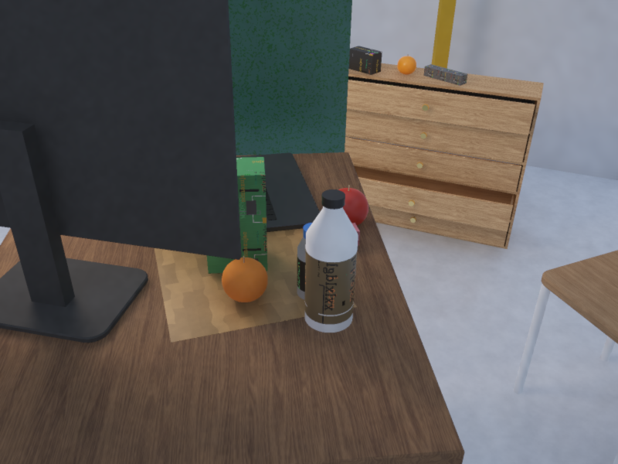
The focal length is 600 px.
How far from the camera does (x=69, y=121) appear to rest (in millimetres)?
741

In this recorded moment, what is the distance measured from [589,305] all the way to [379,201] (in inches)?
47.17

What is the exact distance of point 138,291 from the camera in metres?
0.914

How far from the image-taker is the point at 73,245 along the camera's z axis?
1029mm

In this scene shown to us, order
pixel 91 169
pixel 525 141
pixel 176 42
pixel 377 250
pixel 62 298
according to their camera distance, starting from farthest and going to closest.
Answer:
pixel 525 141 > pixel 377 250 > pixel 62 298 > pixel 91 169 > pixel 176 42

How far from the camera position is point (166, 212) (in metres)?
0.780

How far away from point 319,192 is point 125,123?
0.542m

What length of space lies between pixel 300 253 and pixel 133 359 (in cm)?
27.1

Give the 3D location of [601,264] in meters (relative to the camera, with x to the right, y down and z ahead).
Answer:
(0.862, 0.094, 1.781)

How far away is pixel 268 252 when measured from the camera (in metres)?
1.020

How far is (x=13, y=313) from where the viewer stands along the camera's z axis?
0.859 meters

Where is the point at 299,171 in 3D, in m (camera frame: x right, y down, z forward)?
(-0.020, -0.126, 1.259)

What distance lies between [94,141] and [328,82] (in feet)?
2.485

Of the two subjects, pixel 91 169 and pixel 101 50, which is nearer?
pixel 101 50

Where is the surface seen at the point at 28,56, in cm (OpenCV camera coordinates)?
(-32.8, -20.6, 70.7)

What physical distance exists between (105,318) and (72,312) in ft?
0.169

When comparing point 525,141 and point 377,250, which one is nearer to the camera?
point 377,250

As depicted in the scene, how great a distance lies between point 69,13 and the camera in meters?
0.669

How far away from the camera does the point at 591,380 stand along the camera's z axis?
2014mm

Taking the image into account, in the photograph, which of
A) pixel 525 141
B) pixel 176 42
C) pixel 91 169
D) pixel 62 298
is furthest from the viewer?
pixel 525 141

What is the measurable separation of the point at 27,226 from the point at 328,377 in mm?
448

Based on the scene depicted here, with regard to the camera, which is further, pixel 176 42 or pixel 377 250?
pixel 377 250

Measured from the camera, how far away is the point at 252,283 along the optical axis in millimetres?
870
